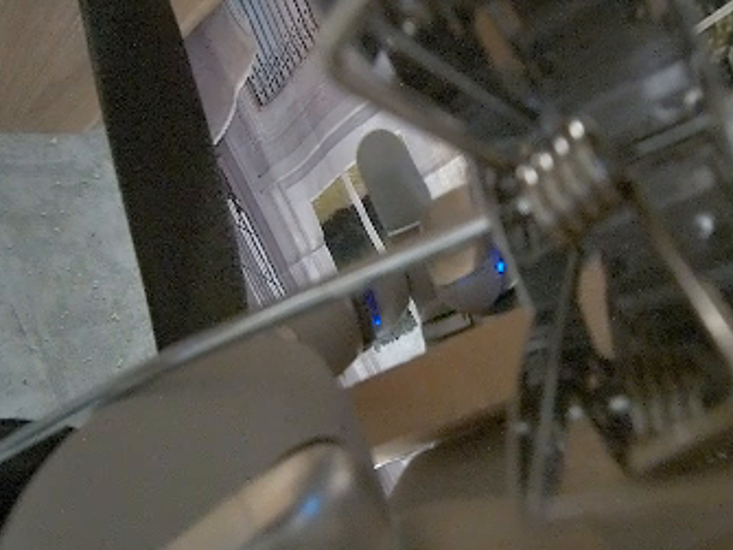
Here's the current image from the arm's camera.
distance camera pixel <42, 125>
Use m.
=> 0.775 m
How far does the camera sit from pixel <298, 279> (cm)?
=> 68.6 cm
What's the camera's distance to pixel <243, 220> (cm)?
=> 72.2 cm
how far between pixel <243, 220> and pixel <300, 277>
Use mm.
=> 112 mm
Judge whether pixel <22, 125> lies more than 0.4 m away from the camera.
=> Yes
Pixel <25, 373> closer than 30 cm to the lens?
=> No
